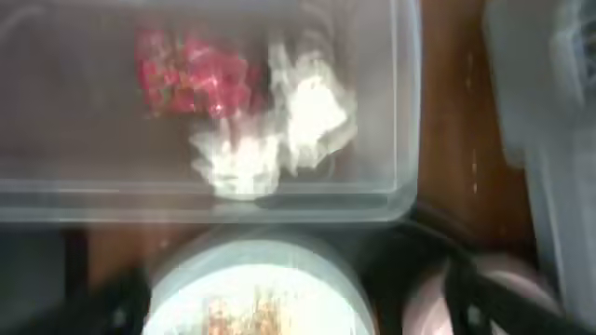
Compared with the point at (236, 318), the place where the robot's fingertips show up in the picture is higher.
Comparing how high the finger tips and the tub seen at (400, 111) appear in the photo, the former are lower.
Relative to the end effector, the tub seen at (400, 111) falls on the right.
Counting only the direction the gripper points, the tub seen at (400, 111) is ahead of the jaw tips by 19.7cm.
